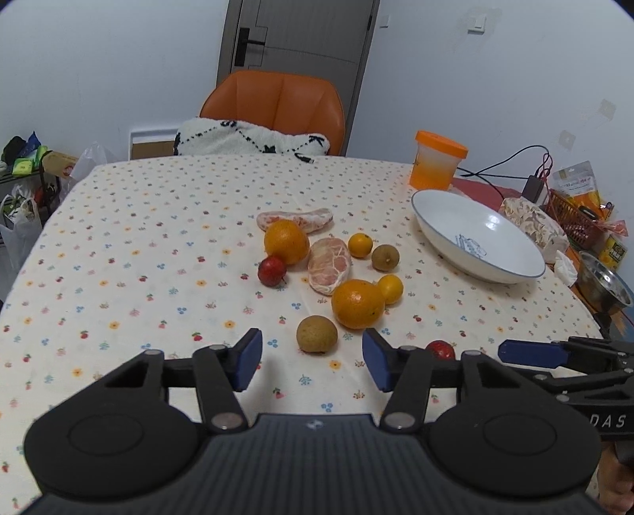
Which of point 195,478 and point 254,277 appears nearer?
point 195,478

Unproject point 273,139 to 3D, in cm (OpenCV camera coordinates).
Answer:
(-12.4, -37.8, 82.9)

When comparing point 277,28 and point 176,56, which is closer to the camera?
point 176,56

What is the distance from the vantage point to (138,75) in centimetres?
111.7

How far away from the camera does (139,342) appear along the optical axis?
0.559 ft

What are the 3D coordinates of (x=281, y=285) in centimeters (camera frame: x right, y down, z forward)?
(-2.8, 1.7, 24.4)

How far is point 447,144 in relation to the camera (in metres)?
0.44

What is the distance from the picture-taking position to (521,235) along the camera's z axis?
36.2 cm

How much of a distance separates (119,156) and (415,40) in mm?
1720

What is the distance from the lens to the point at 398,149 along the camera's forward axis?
1.41 meters

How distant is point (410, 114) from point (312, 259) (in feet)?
4.45

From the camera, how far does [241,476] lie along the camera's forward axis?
0.04 metres

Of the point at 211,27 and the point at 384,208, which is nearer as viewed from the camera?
the point at 384,208

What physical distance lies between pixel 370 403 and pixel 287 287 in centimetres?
11.6

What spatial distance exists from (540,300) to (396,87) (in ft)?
4.74

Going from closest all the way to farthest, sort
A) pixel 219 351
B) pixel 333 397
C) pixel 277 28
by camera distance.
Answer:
pixel 219 351 → pixel 333 397 → pixel 277 28

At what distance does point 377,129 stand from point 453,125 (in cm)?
56.3

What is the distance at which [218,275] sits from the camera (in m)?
0.24

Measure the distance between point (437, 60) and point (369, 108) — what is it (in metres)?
0.60

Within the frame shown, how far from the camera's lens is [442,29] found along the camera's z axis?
0.94 metres

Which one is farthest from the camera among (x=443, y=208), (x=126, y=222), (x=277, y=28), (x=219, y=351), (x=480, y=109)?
(x=277, y=28)

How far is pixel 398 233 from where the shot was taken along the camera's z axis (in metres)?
0.35

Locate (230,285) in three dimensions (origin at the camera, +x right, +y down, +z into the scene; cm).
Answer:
(-6.8, 1.7, 23.2)
